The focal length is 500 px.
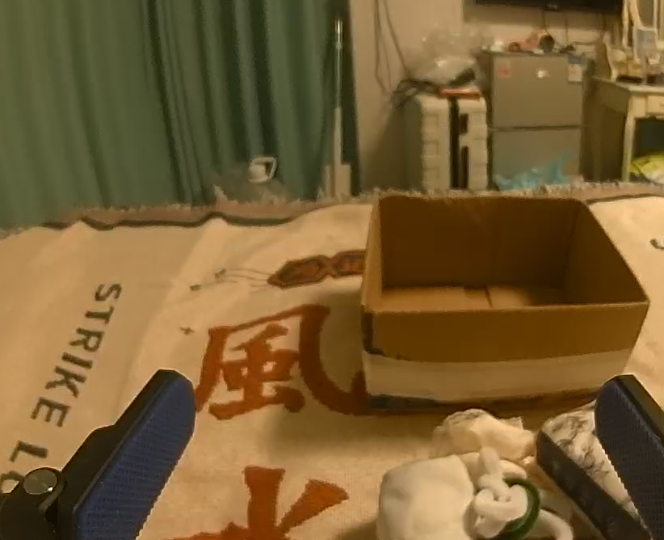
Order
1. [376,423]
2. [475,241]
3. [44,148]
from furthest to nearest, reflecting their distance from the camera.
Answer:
[44,148], [475,241], [376,423]

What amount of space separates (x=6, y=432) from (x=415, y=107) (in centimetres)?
178.0

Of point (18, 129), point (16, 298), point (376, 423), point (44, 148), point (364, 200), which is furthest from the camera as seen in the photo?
point (44, 148)

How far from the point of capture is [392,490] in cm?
26.3

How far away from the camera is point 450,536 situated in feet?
0.764

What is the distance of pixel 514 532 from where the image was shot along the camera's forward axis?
237mm

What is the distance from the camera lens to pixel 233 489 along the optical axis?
0.353m

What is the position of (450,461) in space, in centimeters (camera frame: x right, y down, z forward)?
(6.8, 11.6, 27.7)

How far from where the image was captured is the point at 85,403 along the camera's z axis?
0.440 m

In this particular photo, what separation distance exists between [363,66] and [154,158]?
103.0cm

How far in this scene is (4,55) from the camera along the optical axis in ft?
3.490

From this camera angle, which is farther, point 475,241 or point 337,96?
point 337,96

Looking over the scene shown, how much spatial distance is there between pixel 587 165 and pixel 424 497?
7.435 feet

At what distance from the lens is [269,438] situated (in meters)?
0.394

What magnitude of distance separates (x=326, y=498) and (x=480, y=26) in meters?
2.145

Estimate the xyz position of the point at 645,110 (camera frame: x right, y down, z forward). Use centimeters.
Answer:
(126.9, -64.4, 166.5)

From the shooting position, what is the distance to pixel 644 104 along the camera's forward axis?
1.656 metres

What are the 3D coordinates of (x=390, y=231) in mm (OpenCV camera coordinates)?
(59, -39, 500)

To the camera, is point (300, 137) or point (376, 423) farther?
point (300, 137)

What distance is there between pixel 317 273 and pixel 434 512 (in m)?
0.368

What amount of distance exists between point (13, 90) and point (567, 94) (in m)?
1.962

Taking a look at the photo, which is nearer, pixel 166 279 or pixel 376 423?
pixel 376 423

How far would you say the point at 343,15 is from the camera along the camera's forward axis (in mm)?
2030
